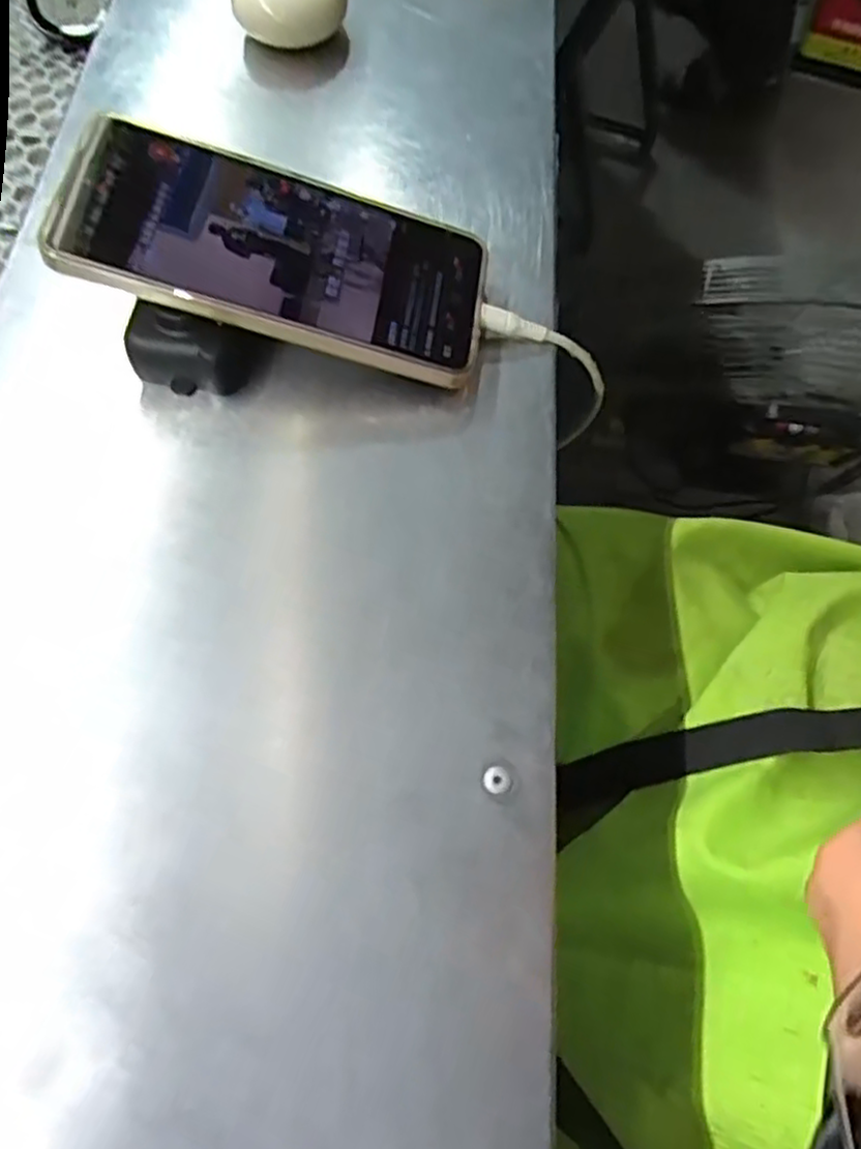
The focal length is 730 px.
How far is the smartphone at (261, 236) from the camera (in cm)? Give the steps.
Edge pixels: (57, 190), (480, 323)
Actual size across the view ~ 17.6 cm
Apparent size = sqrt((480 - 57)**2 + (323 - 190)**2) = 443 px
Depth = focal length * actual size / apparent size = 730 * 17.6 / 443 = 29.0 cm
